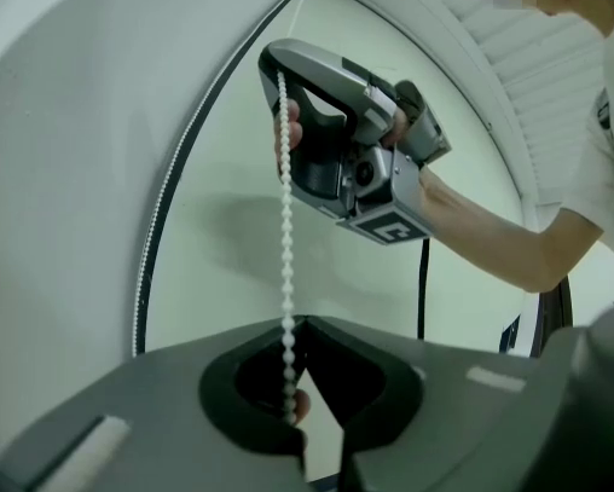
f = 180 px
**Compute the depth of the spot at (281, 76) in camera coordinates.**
10.0 cm

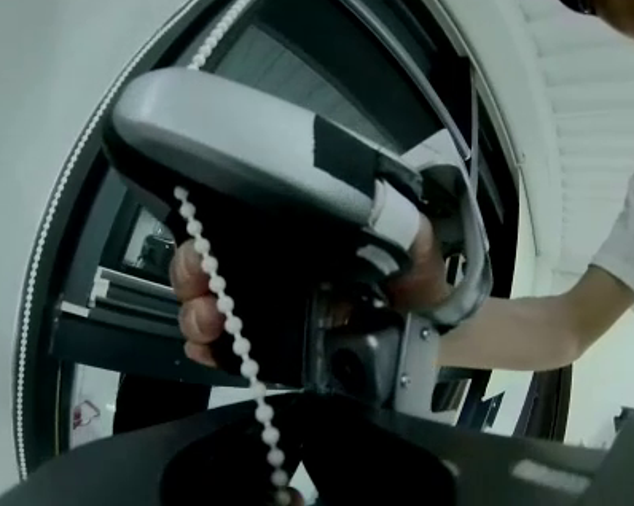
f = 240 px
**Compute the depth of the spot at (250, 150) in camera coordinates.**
6.1 cm

